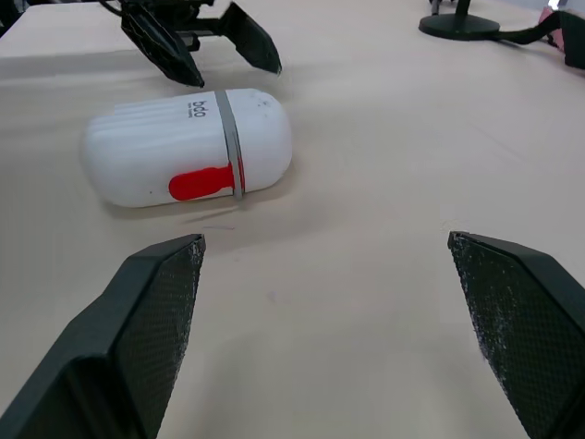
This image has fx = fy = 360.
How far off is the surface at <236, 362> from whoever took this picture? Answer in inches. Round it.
5 inches
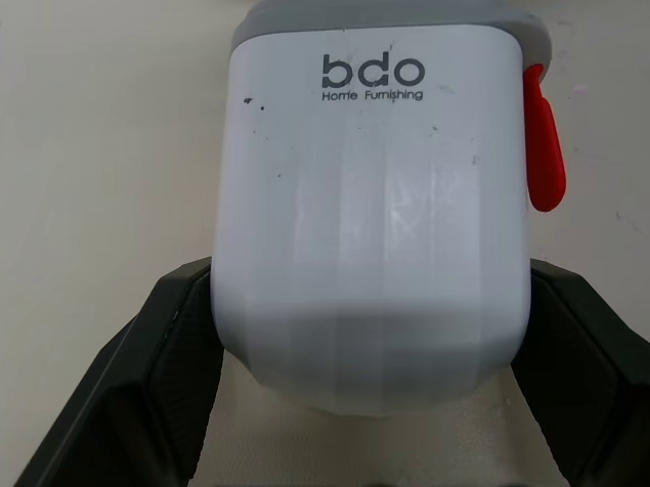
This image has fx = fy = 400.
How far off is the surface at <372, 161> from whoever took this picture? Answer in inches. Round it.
3 inches
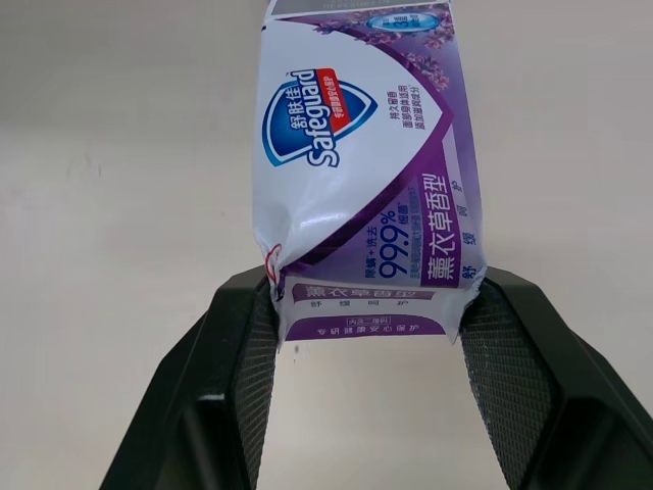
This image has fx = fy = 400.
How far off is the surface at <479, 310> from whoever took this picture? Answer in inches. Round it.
3 inches
